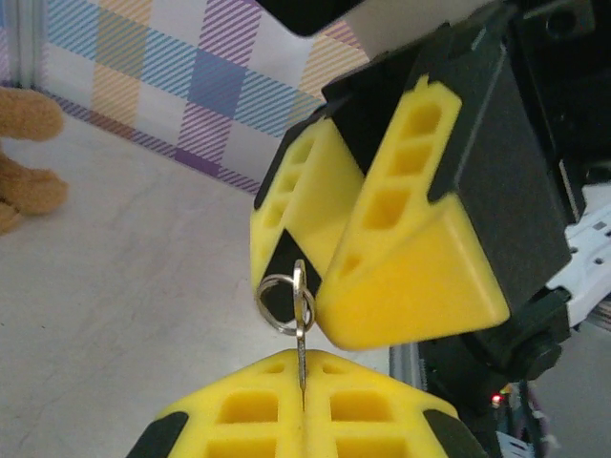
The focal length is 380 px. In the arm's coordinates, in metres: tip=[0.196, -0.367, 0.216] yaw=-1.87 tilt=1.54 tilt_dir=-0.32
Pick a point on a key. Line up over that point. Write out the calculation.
Key: pixel (299, 323)
Spot straight below the gripper: (303, 372)
Error right in the image ~ -0.007 m
Error up in the image ~ -0.001 m
Image right, in the arm's axes = (cos(yaw), sin(yaw)) = (cos(-1.87), sin(-1.87)) = (-0.295, -0.956)
Image up, in the arm's axes = (-sin(yaw), cos(yaw)) = (0.956, -0.295)
Move = error right * image right + error up * image up = -0.007 * (-0.295, -0.956) + (-0.001) * (0.956, -0.295) = (0.001, 0.007) m
Target = tip + move = (0.196, -0.367) + (0.001, 0.007) = (0.197, -0.360) m
Length of the move = sqrt(0.001**2 + 0.007**2) = 0.007 m
Lined up before moving (within 0.02 m)? 0.007 < 0.02, so yes
